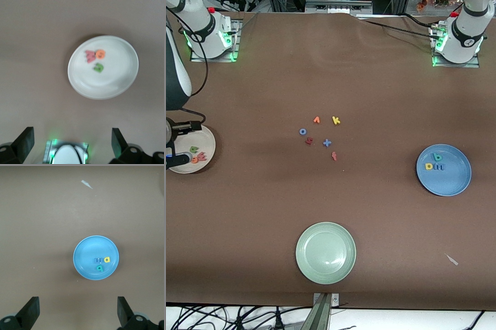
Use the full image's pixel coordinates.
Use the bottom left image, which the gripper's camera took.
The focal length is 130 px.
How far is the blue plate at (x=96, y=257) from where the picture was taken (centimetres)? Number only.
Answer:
59.1
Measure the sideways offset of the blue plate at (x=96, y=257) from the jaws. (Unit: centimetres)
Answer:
5.0 right
